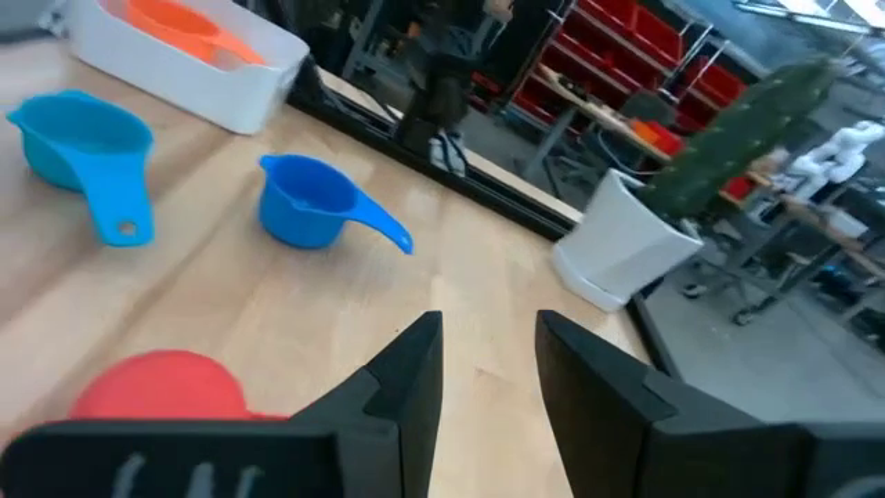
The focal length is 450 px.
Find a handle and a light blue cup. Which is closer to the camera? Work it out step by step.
Handle: at (369, 215), depth ≈ 37.8 cm
Light blue cup: at (87, 140), depth ≈ 32.3 cm
Compare the depths: 32.3 < 37.8
Answer: light blue cup
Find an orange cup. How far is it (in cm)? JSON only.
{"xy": [170, 21], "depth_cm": 45.3}
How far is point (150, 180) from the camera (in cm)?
34.3
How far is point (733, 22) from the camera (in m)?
4.189
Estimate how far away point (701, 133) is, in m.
0.493
